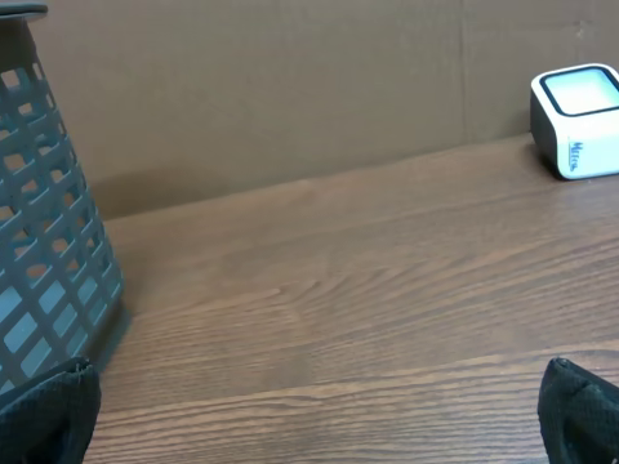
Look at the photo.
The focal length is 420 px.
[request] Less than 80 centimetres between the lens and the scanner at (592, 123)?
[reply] Yes.
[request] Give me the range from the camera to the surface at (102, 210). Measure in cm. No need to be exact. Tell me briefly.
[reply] Roughly 69 centimetres from the viewpoint.
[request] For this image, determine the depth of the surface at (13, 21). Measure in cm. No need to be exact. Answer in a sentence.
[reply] The depth is 28 centimetres.
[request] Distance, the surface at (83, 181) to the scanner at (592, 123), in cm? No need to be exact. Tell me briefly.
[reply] Estimated: 49 centimetres.
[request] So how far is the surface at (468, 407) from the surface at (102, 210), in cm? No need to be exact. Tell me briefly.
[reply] Just about 64 centimetres.
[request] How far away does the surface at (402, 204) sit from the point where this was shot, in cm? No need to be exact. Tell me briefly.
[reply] 50 centimetres, roughly.
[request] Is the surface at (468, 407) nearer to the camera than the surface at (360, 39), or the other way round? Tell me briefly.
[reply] The surface at (468, 407).
